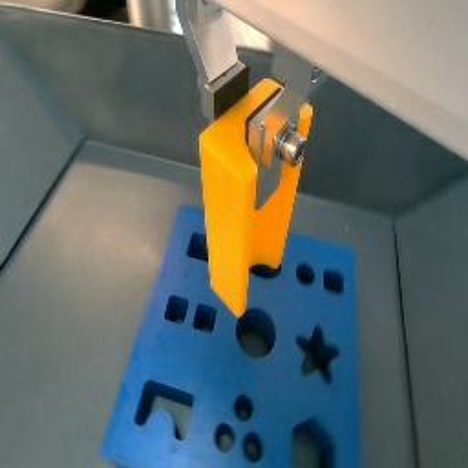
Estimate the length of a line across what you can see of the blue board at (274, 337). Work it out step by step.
Actual size ≈ 23.3 cm
Edges: (138, 337), (355, 337)
Size in pixels = 355 - 138 = 217 px
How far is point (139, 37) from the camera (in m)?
0.38
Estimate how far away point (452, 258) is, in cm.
32.9
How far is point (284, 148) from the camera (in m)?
0.11
